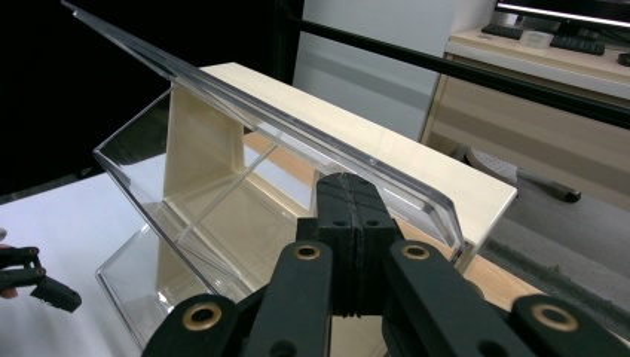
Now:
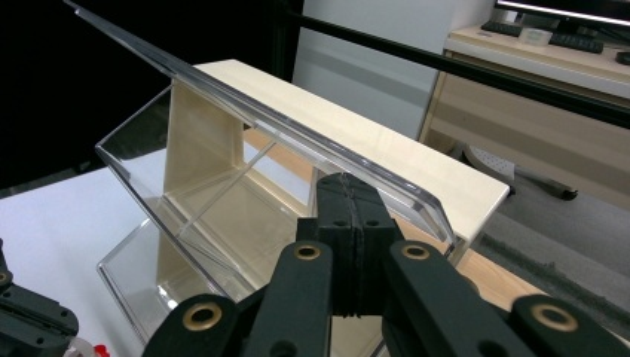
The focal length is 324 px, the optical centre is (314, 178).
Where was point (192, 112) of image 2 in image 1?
[192, 115]
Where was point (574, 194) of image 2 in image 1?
[577, 196]
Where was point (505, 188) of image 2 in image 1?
[513, 189]
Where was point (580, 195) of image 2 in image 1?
[583, 198]
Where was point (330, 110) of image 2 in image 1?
[332, 112]
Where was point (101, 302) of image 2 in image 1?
[100, 309]
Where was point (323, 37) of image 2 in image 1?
[324, 42]
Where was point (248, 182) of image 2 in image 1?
[249, 186]
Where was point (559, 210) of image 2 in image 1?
[563, 213]
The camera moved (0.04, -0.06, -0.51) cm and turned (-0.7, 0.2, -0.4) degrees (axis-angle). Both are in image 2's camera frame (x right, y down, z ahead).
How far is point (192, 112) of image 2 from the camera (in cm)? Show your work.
In image 1: (192, 115)
Lens distortion: small
Corrected for the turn = (192, 115) rotated by (0.7, -0.2, 0.4) degrees = (191, 110)
Disparity in y = 110 - 112 = -2 px, too small to triangulate
Depth: about 30.3 cm
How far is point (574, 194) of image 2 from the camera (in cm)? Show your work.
In image 1: (577, 196)
Lens distortion: small
Corrected for the turn = (577, 196) rotated by (0.7, -0.2, 0.4) degrees = (575, 194)
Disparity in x = 575 - 574 = 1 px, too small to triangulate
Depth: about 166.1 cm
